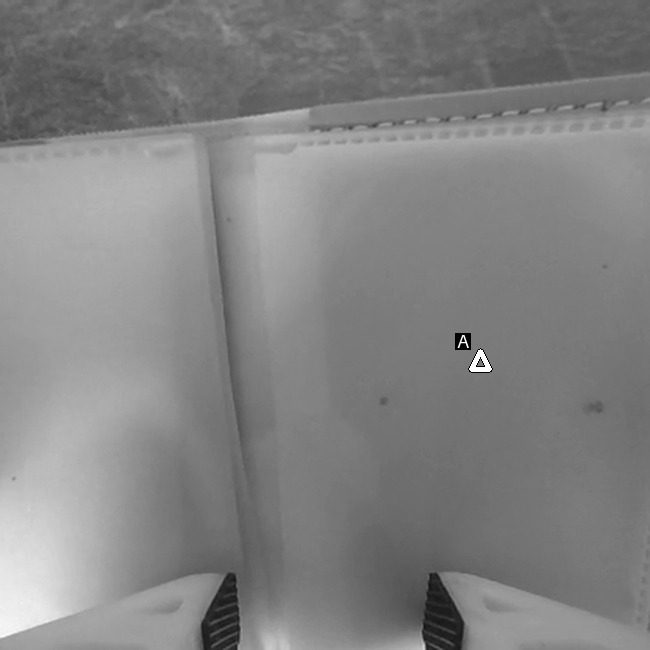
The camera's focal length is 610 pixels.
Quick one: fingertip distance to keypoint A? 44 millimetres
